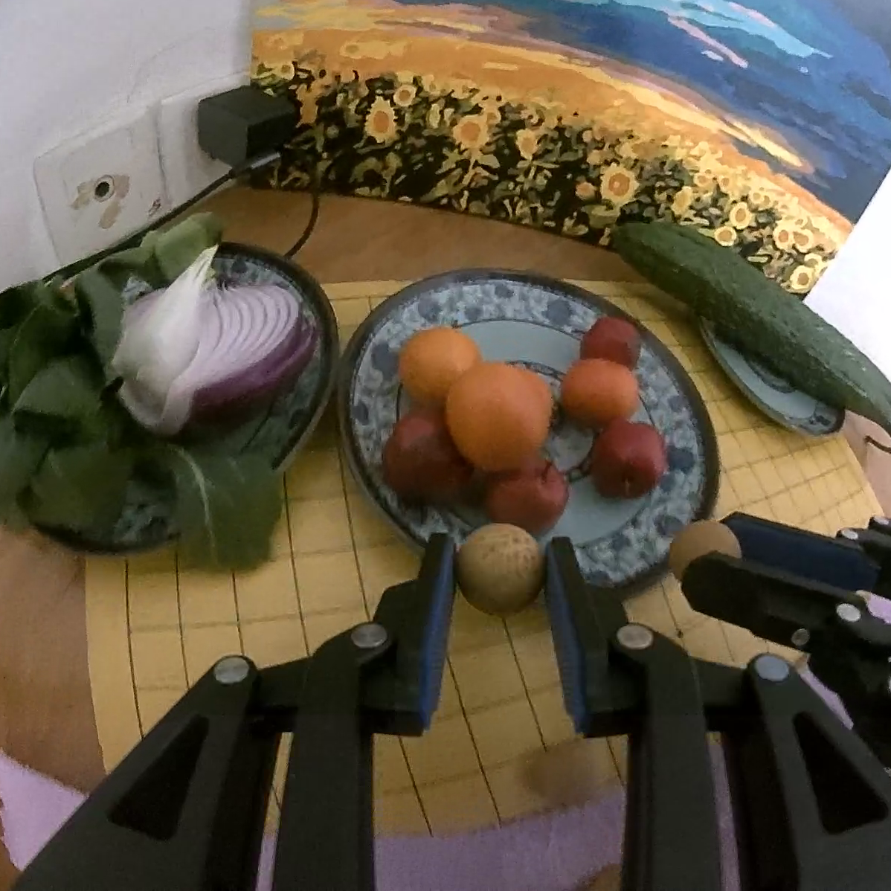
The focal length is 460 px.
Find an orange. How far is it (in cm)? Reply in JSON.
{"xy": [437, 355], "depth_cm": 17.3}
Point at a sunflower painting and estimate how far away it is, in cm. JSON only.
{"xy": [738, 83], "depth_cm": 20.6}
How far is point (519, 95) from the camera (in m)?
0.235
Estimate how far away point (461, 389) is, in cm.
14.0
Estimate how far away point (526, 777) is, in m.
0.124
